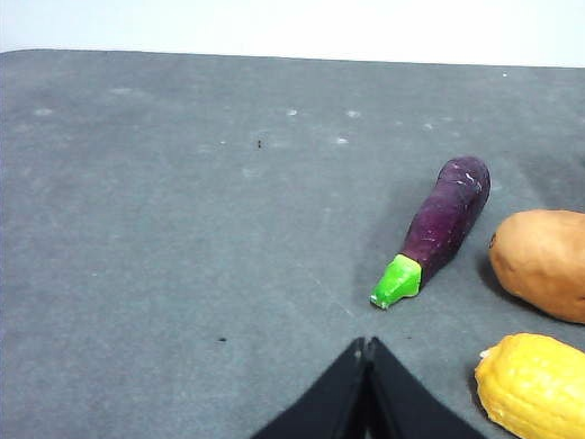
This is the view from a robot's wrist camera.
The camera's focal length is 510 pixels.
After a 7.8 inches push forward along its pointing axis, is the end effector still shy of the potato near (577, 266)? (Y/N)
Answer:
N
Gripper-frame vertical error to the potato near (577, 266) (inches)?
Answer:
down 1.2
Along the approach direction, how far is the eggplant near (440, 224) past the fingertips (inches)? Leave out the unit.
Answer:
7.5
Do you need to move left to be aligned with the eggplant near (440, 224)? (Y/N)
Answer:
N
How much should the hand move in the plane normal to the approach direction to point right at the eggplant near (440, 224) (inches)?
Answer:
right 1.8; down 1.0
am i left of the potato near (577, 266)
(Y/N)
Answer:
Y
